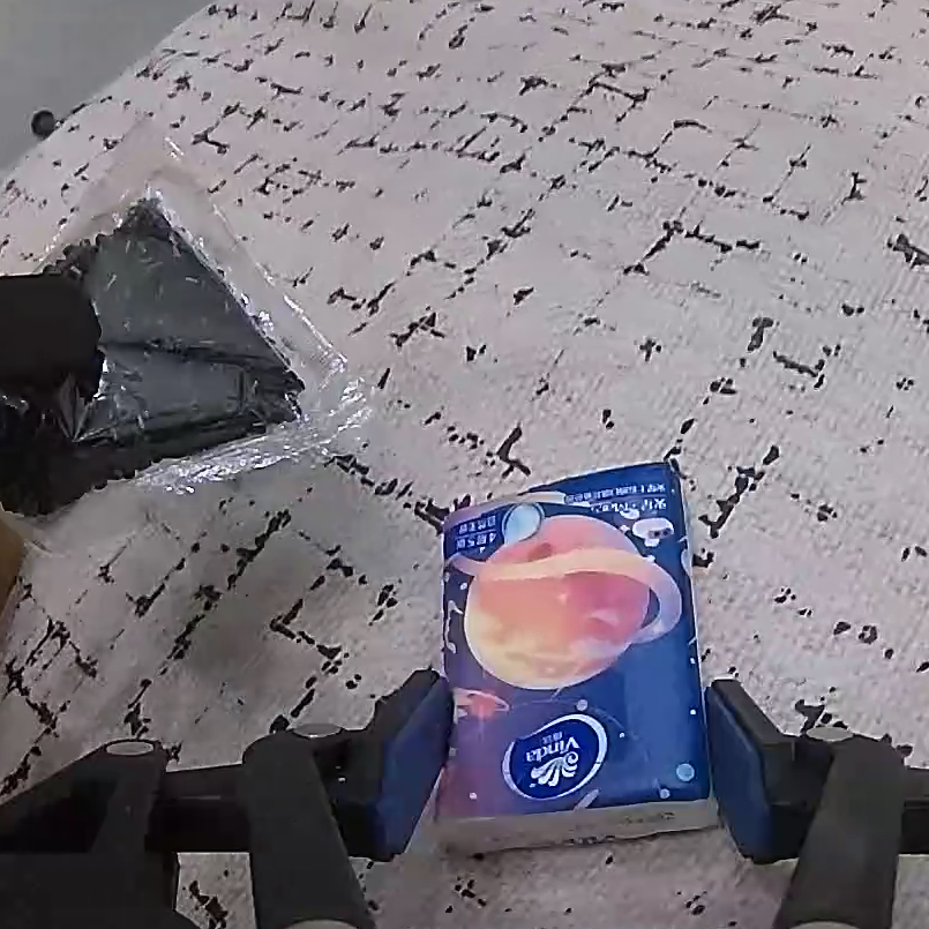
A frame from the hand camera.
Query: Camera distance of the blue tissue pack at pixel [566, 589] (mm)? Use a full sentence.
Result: Seen from the camera, the blue tissue pack at pixel [566, 589] lies at a depth of 144 mm.
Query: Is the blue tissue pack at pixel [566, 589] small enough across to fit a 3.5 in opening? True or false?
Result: True.
